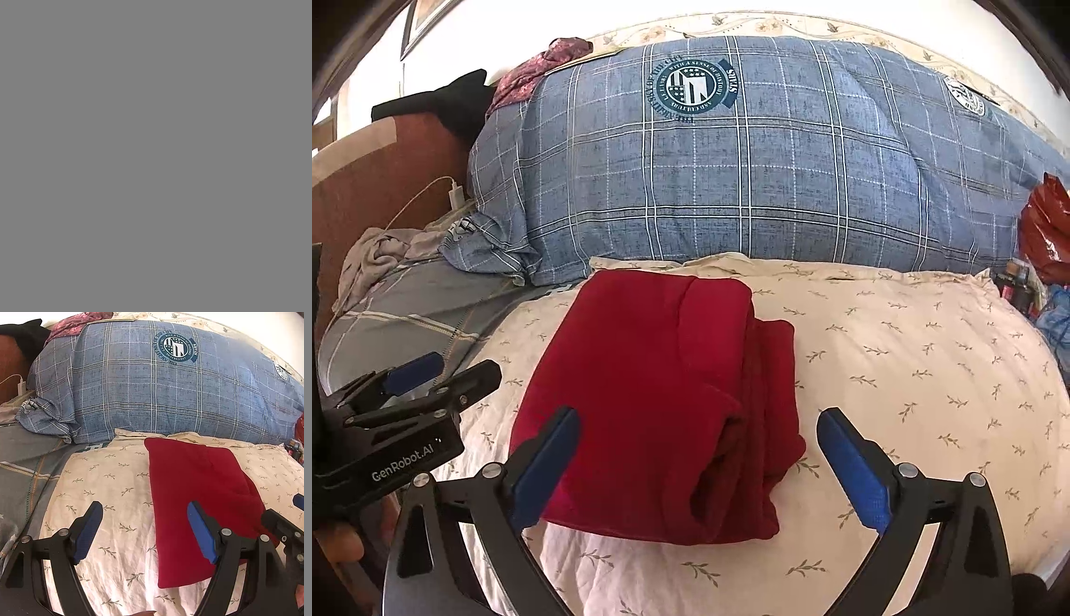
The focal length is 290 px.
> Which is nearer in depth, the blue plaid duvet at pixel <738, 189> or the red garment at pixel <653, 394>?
Looks like the red garment.
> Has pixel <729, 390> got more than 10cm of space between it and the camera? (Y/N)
Y
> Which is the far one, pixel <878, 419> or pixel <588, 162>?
The farther one is pixel <588, 162>.
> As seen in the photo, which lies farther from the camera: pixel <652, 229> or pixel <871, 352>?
Farther: pixel <652, 229>
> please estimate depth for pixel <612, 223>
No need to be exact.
46cm.
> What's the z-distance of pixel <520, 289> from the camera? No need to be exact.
About 48cm.
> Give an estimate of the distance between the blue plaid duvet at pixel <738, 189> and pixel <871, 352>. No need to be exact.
It's about 30cm.
